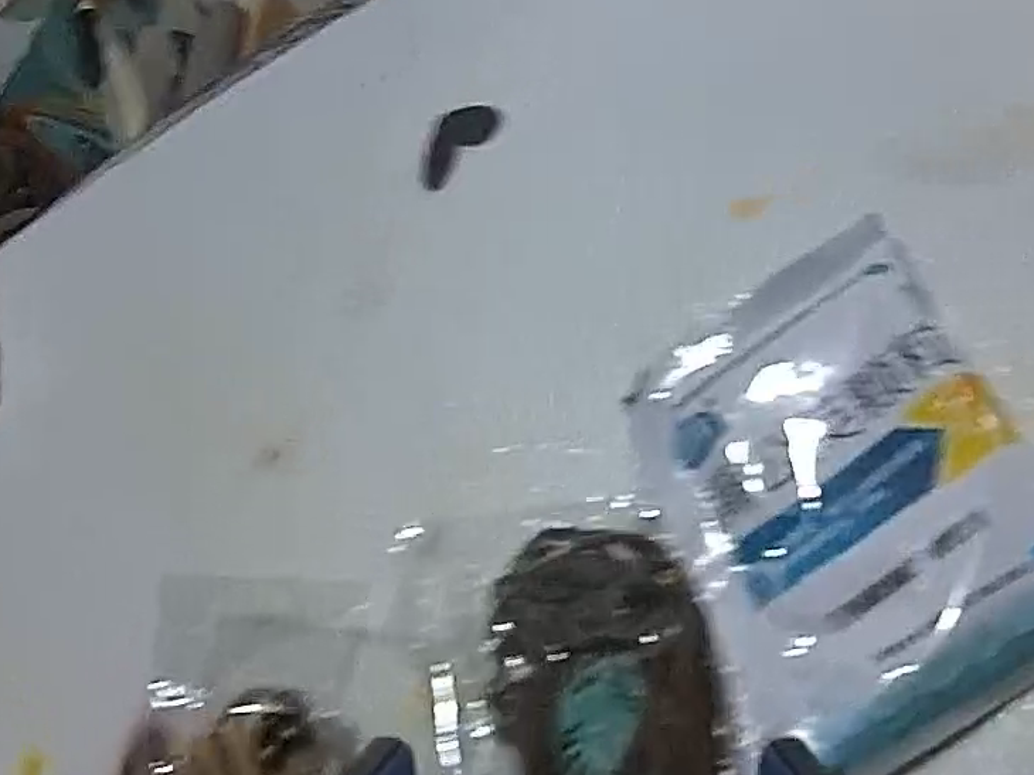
(1) Report the depth value at the small blue-white packet seen at x=888, y=556. Measure in millimeters. No need to be exact. Just the number.
Solution: 179
(2) Set the gripper width for the small blue-white packet seen at x=888, y=556: how wide is it, in millimeters? No need to be exact. Just the number.
Solution: 65
